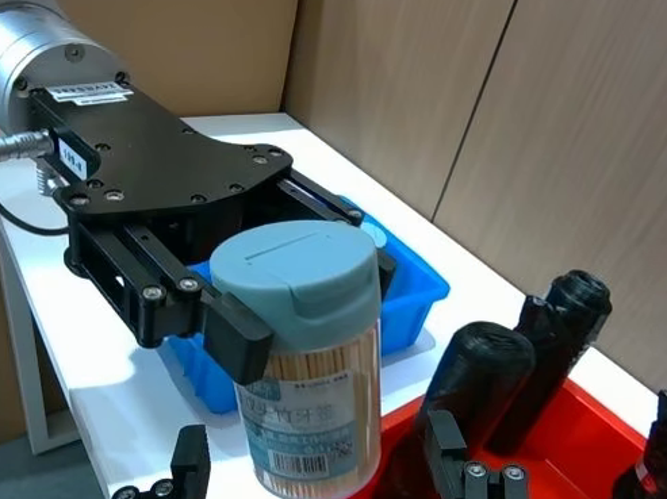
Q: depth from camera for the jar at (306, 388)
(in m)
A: Somewhere near 0.15 meters.
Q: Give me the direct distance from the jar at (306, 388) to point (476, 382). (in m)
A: Somewhere around 0.16 meters.
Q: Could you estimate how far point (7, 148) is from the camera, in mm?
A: Looks like 182 millimeters.
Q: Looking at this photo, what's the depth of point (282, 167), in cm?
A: Roughly 20 centimeters from the viewpoint.
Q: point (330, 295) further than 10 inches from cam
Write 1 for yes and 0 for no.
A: 0
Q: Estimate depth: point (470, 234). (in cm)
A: I'd estimate 69 centimeters.
